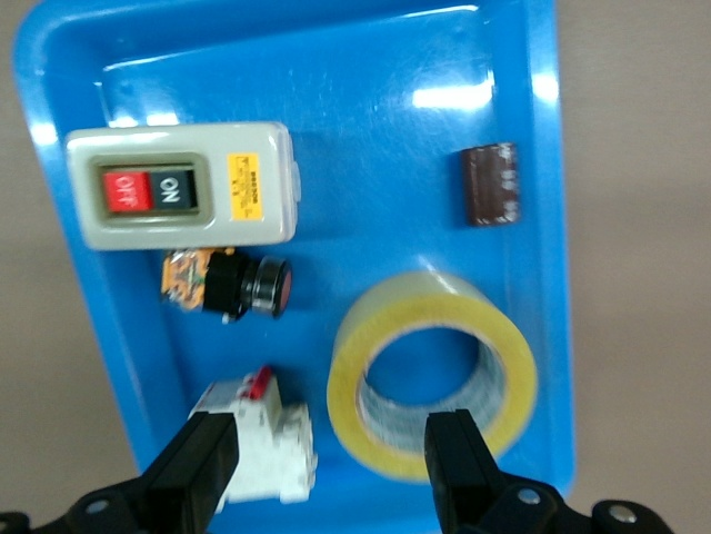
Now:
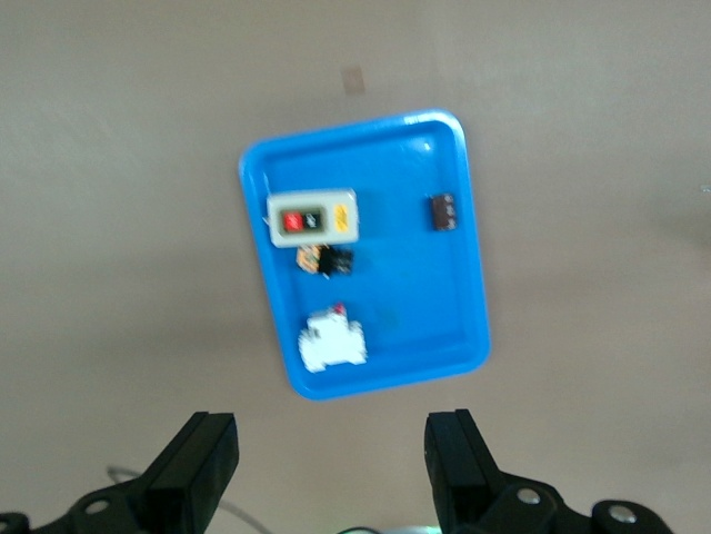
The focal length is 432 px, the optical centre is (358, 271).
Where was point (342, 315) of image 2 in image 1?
[260, 403]
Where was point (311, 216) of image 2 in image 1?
[171, 179]
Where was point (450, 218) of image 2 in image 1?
[508, 199]
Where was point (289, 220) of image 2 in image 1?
[117, 188]
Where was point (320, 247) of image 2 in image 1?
[208, 251]
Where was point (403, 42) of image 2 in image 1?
out of view
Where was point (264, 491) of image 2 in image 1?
out of view
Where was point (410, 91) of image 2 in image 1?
out of view
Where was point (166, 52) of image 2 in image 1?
out of view
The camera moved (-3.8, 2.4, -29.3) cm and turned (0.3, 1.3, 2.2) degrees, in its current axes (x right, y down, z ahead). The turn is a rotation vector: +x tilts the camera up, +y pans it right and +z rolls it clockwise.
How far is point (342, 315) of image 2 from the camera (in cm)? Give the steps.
Same point in image 1: (260, 403)
Lens distortion: small
Without the rotation = (260, 403) rotated by (-0.3, -1.3, -2.2) degrees = (255, 410)
Shift in y = 410 − 315 = 95 px
Pixels from centre = 410 − 271 = 139 px
Depth = (focal length × move down − pixels from centre × move ahead) / shift = (432 × 2.4 − 139 × (-29.3)) / 95 = (1036.8 − (-4072.7)) / 95 = 5109.5 / 95 = 53.8 cm
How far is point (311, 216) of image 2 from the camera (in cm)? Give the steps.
Same point in image 1: (171, 179)
Lens distortion: small
Without the rotation = (171, 179) rotated by (-0.3, -1.3, -2.2) degrees = (156, 188)
Shift in x = 156 − 311 = -155 px
Pixels from centre = 156 − 358 = -202 px
Depth = (focal length × move right − pixels from centre × move ahead) / shift = (432 × (-3.8) − (-202) × (-29.3)) / (-155) = (-1641.6 − 5918.6) / (-155) = -7560.2 / (-155) = 48.8 cm
